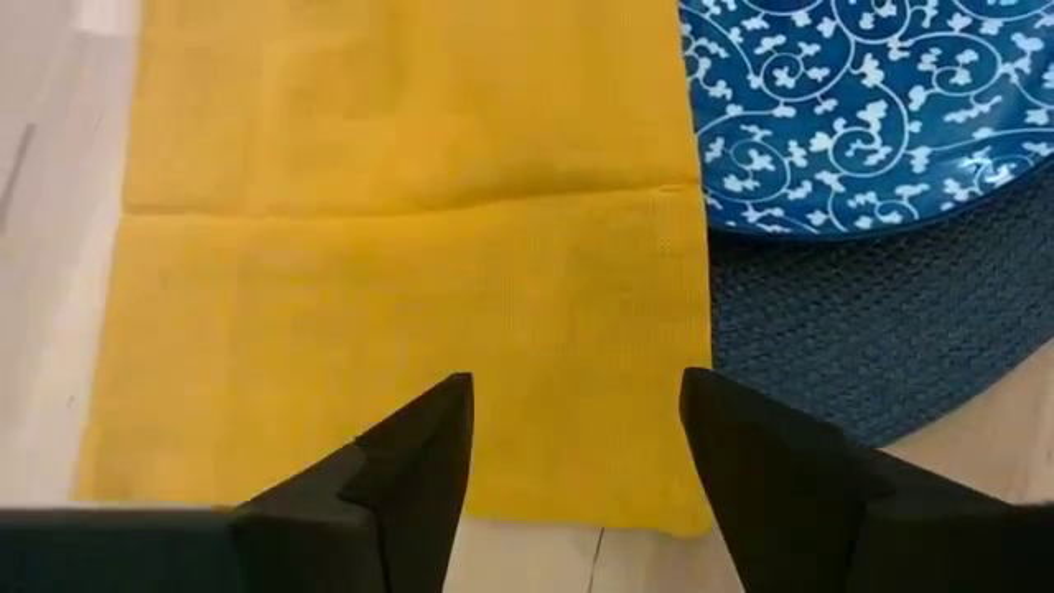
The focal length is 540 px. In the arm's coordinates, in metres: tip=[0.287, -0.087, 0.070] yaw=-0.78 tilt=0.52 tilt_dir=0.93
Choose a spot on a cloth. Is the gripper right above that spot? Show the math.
Cloth: pixel (412, 249)
Going straight down, the gripper lands at: (579, 393)
Error right in the picture ≈ -0.058 m
Error up in the picture ≈ 0.051 m
Picture right, in the arm's axes = (cos(yaw), sin(yaw)) = (cos(-0.78), sin(-0.78)) = (0.711, -0.703)
Picture up, in the arm's axes = (-sin(yaw), cos(yaw)) = (0.703, 0.711)
Move = error right × picture right + error up × picture up = -0.058 × (0.711, -0.703) + 0.051 × (0.703, 0.711) = (-0.005, 0.077) m
Target = tip + move = (0.287, -0.087) + (-0.005, 0.077) = (0.282, -0.010) m
Length of the move = √((-0.005)² + 0.077²) = 0.077 m
Lined up (within 0.02 m)? 0.077 ≥ 0.02, so no
